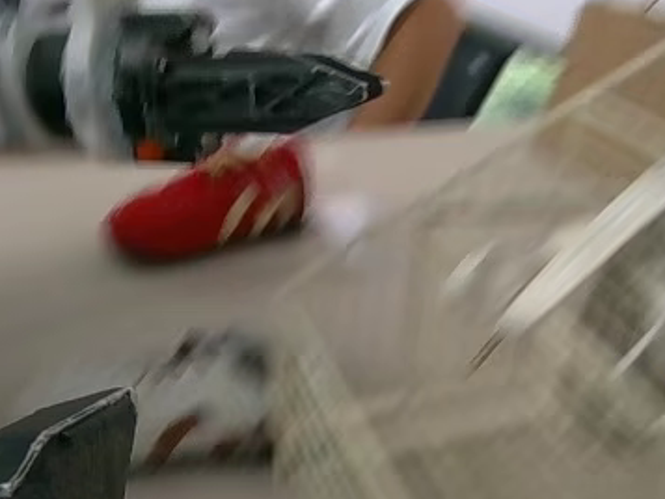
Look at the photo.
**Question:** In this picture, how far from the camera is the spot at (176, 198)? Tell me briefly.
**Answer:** Maybe 509 mm.

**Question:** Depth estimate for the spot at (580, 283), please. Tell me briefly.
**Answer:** That's 237 mm.

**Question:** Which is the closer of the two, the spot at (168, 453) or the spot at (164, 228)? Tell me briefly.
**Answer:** the spot at (168, 453)

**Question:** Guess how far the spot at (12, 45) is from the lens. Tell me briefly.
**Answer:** Approximately 324 mm.

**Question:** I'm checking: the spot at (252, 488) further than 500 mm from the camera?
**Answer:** no

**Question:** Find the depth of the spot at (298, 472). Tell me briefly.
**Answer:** Approximately 349 mm.

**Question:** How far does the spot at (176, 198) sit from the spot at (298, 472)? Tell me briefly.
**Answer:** I'd say 234 mm.

